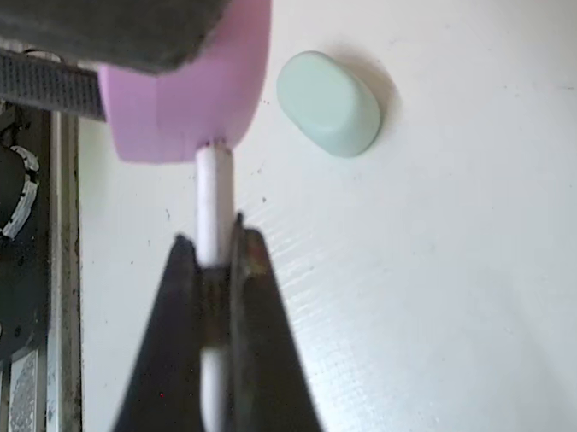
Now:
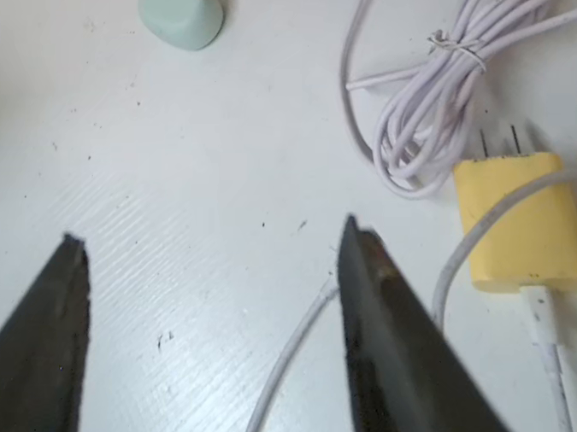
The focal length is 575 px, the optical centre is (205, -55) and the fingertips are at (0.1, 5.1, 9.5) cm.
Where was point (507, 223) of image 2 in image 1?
out of view
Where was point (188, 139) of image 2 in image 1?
[321, 278]
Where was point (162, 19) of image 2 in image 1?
[306, 117]
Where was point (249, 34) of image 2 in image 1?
[408, 155]
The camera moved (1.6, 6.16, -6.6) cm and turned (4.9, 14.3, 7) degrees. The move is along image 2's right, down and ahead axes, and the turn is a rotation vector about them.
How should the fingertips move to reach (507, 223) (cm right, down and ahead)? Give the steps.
Same point in image 1: out of view, so can't triangulate
Depth by eye ≈ 22.1 cm
Right of the camera ≈ 11.6 cm
Down from the camera ≈ 10.0 cm
Offset = (right, down, depth) − fingertips = (11.6, 10.0, 22.1) − (0.1, 5.1, 9.5) = (11.5, 4.9, 12.6) cm
If I closed now, would that point be between the fingertips? no
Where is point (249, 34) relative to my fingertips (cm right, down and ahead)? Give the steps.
Same point in image 1: (408, 155)
Lens distortion: small
With the camera's turn undone = (408, 155) rotated by (-4.9, -14.3, -7) degrees = (287, 181)
Disparity in y = 181 − 34 = 147 px
Pixels from centre = 181 − (-55) = 236 px
Depth = (focal length × move down − pixels from centre × move ahead) ÷ disparity = (575 × 6.16 − 236 × (-6.6)) ÷ 147 = (3542 − (-1557.6)) ÷ 147 = 5099.6 ÷ 147 = 34.7 cm
Right of the camera ≈ 2.6 cm
Down from the camera ≈ 5.0 cm
Offset = (right, down, depth) − fingertips = (2.6, 5.0, 34.7) − (0.1, 5.1, 9.5) = (2.5, -0.1, 25.2) cm
If I closed now, would that point be between the fingertips? no
